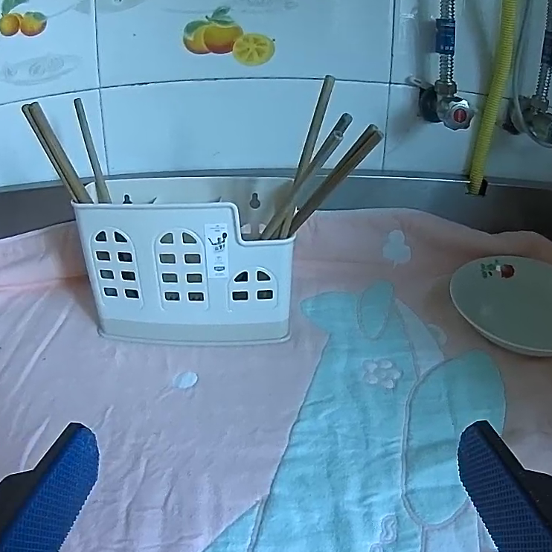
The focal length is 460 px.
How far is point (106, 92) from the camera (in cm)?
45.7
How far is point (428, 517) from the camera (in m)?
0.28
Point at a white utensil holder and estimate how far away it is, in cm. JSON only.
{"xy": [178, 268], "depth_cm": 38.9}
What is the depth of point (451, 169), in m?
0.53
